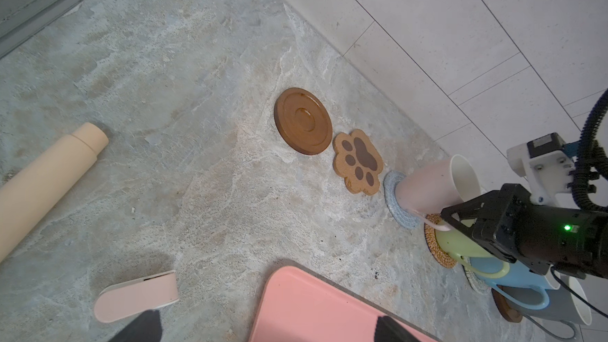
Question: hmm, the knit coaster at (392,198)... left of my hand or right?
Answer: Right

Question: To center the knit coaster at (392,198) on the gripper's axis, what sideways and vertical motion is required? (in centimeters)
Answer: 22.8 cm right / 13.0 cm down

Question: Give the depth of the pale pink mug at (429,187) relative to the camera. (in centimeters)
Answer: Approx. 38.9 cm

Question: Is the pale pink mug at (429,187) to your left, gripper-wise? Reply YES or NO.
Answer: NO

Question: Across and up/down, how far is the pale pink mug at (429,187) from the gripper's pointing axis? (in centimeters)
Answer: 26.5 cm right / 9.1 cm down

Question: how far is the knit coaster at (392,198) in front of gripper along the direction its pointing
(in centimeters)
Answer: Approx. 31.6 cm

